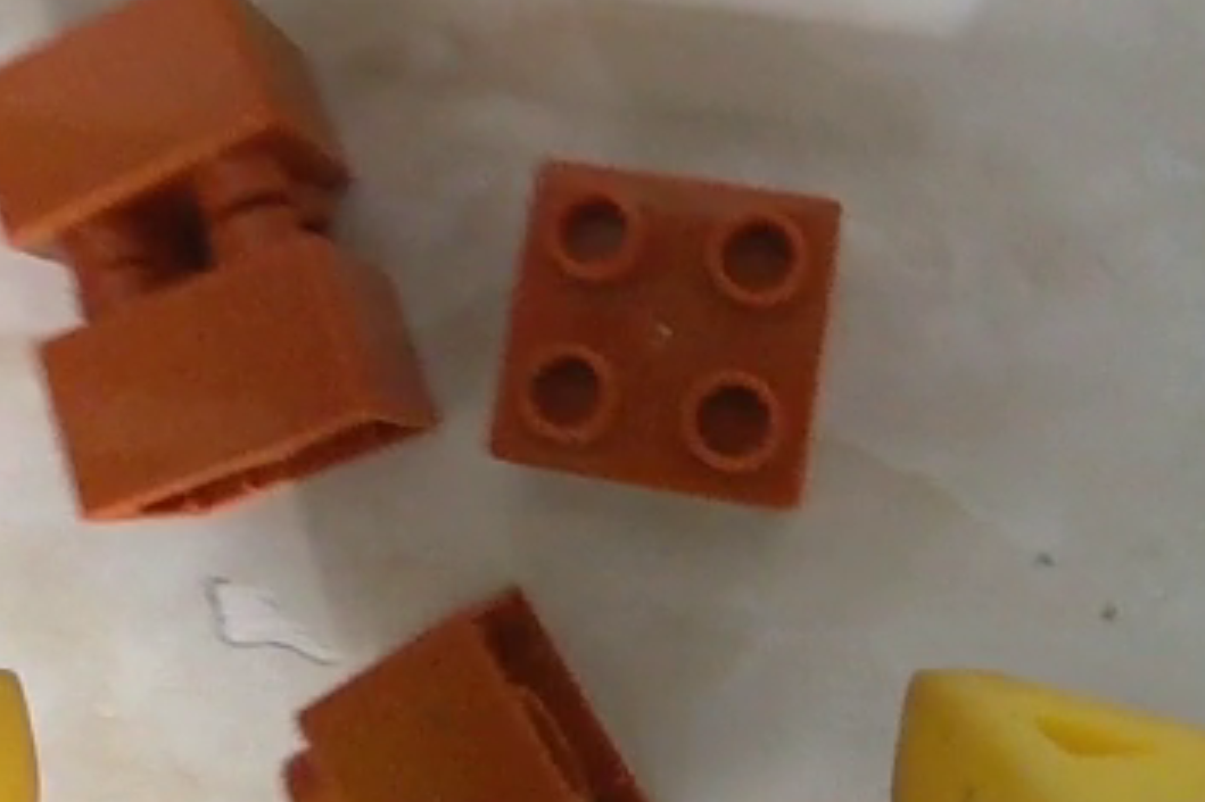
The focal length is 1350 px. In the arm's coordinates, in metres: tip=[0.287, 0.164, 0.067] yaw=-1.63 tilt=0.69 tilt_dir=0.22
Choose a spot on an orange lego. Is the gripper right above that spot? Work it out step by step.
Orange lego: at (469, 766)
Going straight down, the gripper lands at: (538, 686)
Gap right in the picture ≈ -0.006 m
Gap up in the picture ≈ -0.006 m
Picture right, in the arm's axes = (cos(yaw), sin(yaw)) = (cos(-1.63), sin(-1.63)) = (-0.059, -0.998)
Picture up, in the arm's axes = (-sin(yaw), cos(yaw)) = (0.998, -0.059)
Move = gap right × picture right + gap up × picture up = -0.006 × (-0.059, -0.998) + (-0.006) × (0.998, -0.059) = (-0.006, 0.006) m
New position = tip + move = (0.287, 0.164) + (-0.006, 0.006) = (0.281, 0.170) m
Length of the move = √((-0.006)² + 0.006²) = 0.008 m
Lined up (within 0.02 m)? 0.008 < 0.02, so yes
